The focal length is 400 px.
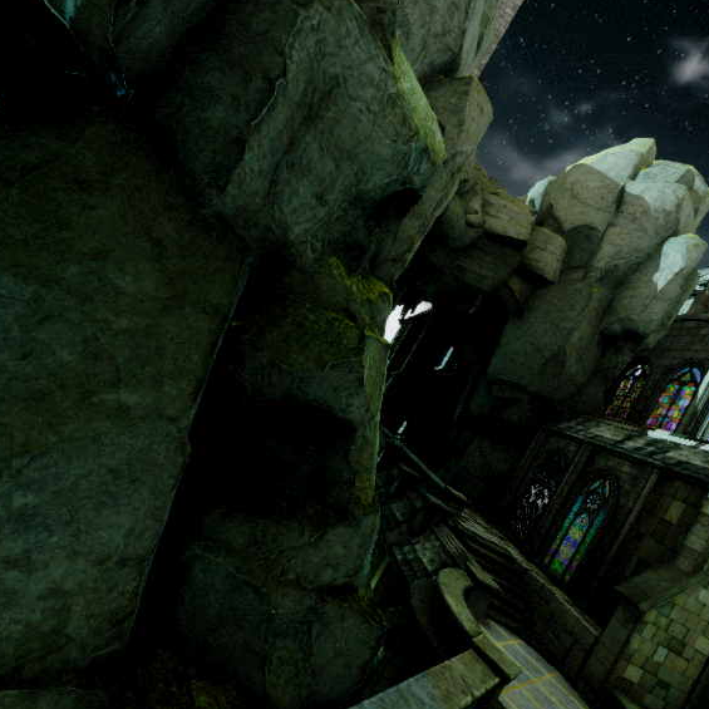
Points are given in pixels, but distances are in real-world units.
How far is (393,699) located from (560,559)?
1883 cm

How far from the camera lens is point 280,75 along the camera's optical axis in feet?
12.7

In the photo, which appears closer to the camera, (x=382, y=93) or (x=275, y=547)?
(x=275, y=547)

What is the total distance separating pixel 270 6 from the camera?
386 centimetres

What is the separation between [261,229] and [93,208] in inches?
74.3

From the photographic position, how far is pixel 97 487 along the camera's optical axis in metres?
3.15

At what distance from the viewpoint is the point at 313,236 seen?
5.32 meters

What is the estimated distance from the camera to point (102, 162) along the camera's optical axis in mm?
3406

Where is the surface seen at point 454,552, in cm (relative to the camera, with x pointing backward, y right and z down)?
(-1457, 359, 715)

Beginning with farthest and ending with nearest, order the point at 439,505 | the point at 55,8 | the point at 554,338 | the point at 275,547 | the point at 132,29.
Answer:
the point at 554,338
the point at 439,505
the point at 275,547
the point at 132,29
the point at 55,8

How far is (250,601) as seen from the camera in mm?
3971

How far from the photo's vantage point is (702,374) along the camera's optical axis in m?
19.6

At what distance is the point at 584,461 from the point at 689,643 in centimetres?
702

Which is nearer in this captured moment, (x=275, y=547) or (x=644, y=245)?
(x=275, y=547)

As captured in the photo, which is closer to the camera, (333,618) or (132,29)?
(132,29)

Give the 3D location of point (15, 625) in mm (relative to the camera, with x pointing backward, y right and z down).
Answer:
(-2915, -2514, 2006)

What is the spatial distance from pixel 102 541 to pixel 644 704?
15.3m

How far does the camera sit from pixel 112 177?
3.43 metres

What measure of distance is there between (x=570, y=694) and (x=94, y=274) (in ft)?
49.7

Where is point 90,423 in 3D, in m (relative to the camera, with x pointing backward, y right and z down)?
(-3.11, -2.08, 0.54)

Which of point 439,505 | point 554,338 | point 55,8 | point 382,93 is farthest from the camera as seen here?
point 554,338

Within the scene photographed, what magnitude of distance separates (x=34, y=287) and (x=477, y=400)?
75.1 feet

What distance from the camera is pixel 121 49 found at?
11.1 feet
